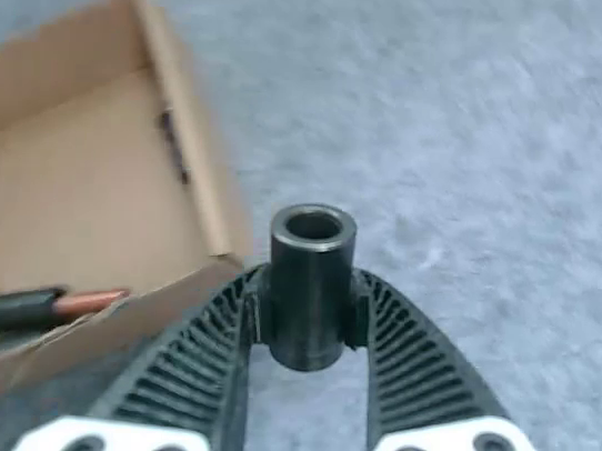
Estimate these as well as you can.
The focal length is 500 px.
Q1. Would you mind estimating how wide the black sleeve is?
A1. About 2.0 cm.

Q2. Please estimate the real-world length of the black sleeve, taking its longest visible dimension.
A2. About 3.8 cm.

